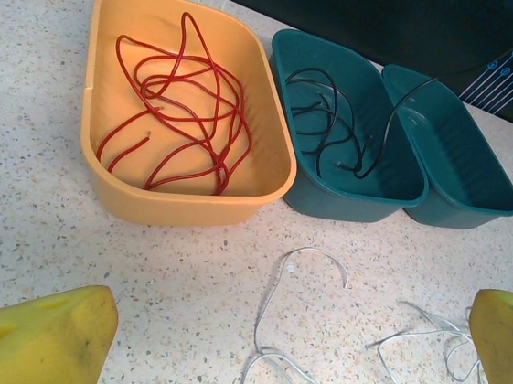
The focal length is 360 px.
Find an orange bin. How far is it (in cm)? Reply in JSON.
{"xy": [139, 13], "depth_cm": 35.8}
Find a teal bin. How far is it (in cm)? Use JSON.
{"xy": [473, 191], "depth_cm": 50.5}
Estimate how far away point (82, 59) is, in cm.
35.0
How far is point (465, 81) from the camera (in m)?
0.70
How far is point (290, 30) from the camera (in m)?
0.43
